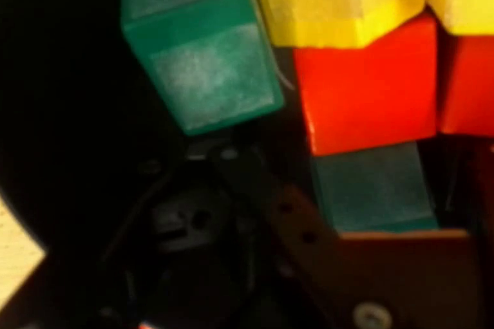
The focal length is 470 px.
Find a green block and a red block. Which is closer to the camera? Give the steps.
Green block: at (190, 19), depth ~ 9.3 cm
Red block: at (368, 87), depth ~ 11.8 cm
Compare the depths: 9.3 < 11.8
Answer: green block
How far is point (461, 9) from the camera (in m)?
0.095
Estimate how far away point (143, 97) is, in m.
0.136
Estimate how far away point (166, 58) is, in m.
0.098
